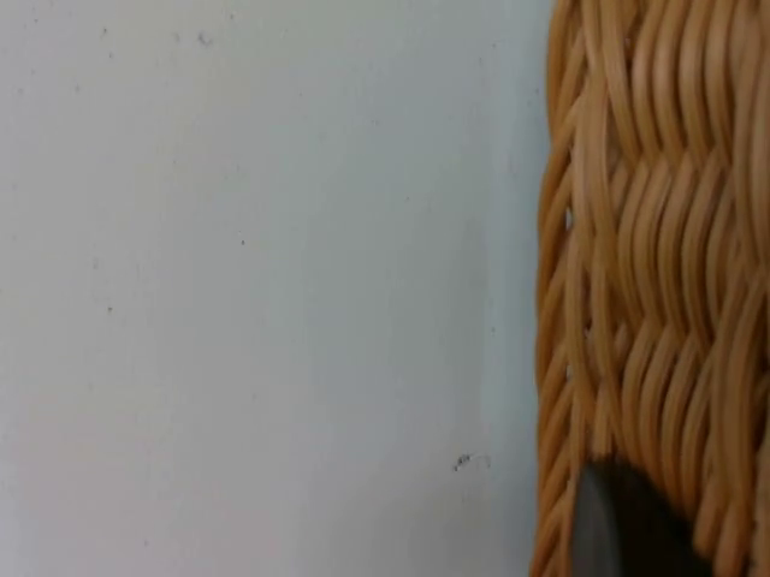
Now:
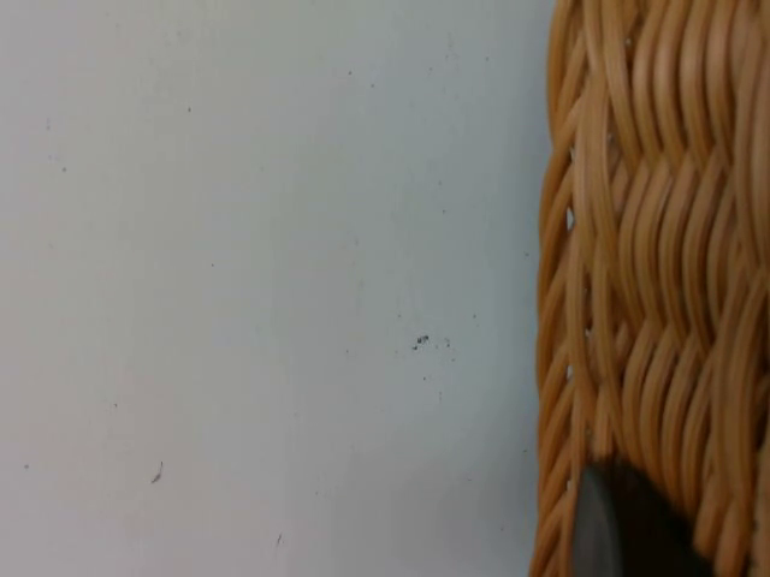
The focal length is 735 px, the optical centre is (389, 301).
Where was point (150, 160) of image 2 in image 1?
[197, 292]
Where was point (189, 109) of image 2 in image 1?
[240, 237]
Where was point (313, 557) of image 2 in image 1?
out of view
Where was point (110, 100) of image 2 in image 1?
[159, 231]
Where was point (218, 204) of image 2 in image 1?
[263, 334]
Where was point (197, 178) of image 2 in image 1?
[244, 307]
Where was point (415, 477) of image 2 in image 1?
out of view
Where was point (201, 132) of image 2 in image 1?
[251, 260]
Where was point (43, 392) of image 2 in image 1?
[67, 545]
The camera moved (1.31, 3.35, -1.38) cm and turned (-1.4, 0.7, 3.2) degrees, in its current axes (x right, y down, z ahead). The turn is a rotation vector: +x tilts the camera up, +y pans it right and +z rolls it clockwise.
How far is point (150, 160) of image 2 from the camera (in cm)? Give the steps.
Match in image 1: (197, 292)
Lens distortion: small
With the camera's turn undone = (197, 292) rotated by (1.4, -0.7, -3.2) degrees = (187, 285)
Disparity in y = 285 - 160 = 125 px
Pixels from centre = 285 - 301 = -16 px
Depth = (focal length × move down - pixels from centre × move ahead) / disparity = (735 × 3.35 - (-16) × (-1.38)) / 125 = (2462.25 - 22.08) / 125 = 2440.17 / 125 = 19.5 cm
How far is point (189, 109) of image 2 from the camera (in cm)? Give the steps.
Match in image 1: (240, 237)
Lens distortion: small
With the camera's turn undone = (240, 237) rotated by (1.4, -0.7, -3.2) degrees = (226, 227)
Disparity in y = 227 - 109 = 118 px
Pixels from centre = 227 - 301 = -74 px
Depth = (focal length × move down - pixels from centre × move ahead) / disparity = (735 × 3.35 - (-74) × (-1.38)) / 118 = (2462.25 - 102.12) / 118 = 2360.13 / 118 = 20.0 cm
